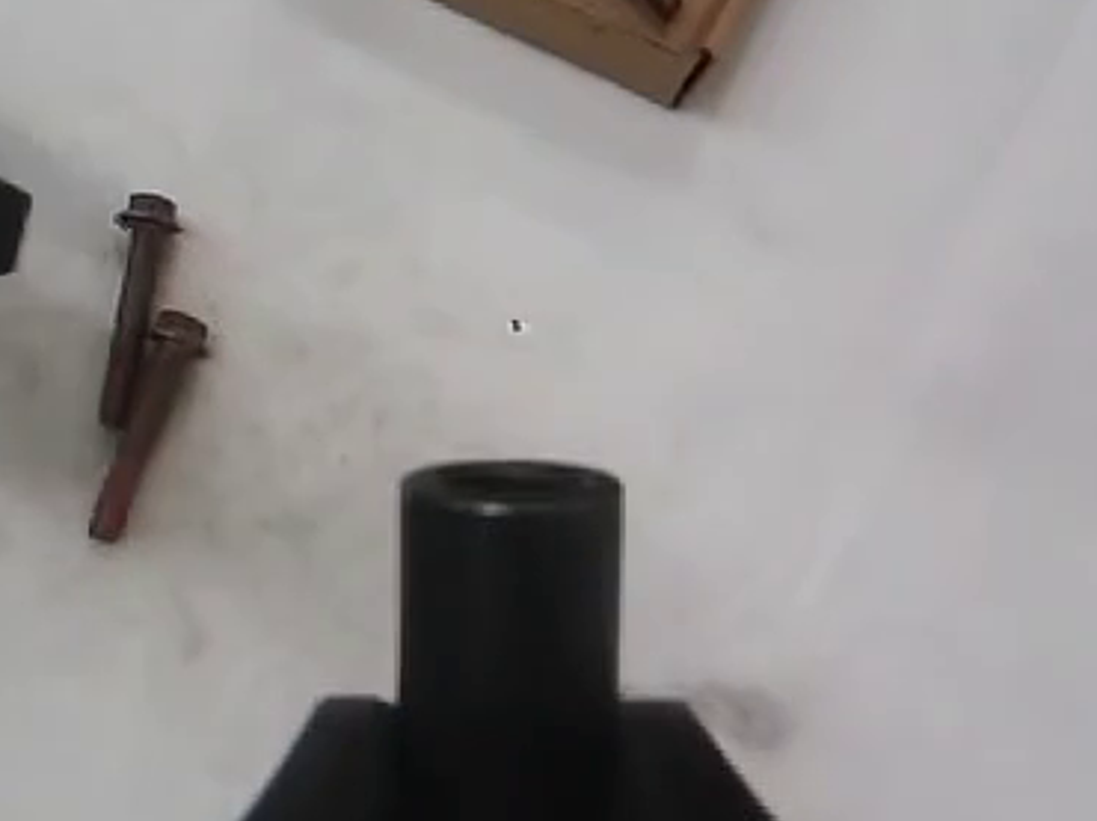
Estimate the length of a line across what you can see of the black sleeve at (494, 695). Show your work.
True size ≈ 1.7 cm
Edge pixels: (398, 693), (618, 699)
Size in pixels = √((618 - 398)² + (699 - 693)²) = 220 px
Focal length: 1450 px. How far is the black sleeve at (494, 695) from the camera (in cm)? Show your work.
Depth = focal length · true size / size in pixels = 1450 · 1.7 / 220 = 11.2 cm
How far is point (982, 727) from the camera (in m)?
0.466
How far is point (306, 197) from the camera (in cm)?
48.5
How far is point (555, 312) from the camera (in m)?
0.486
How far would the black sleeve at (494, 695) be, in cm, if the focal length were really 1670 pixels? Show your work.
Depth = focal length · true size / size in pixels = 1670 · 1.7 / 220 = 12.9 cm
